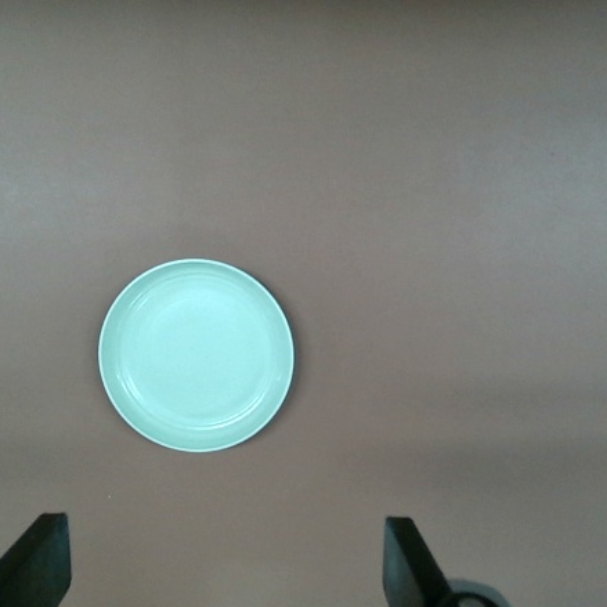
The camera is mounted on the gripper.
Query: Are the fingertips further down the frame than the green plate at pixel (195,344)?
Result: yes
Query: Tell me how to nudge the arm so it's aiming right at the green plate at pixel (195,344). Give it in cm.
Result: left by 6.1 cm; up by 0.2 cm
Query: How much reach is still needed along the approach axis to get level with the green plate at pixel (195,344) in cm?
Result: about 40.4 cm
